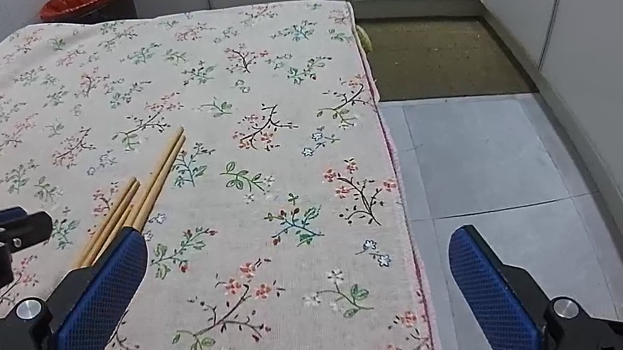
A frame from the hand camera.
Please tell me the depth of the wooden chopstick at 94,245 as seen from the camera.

24.4 cm.

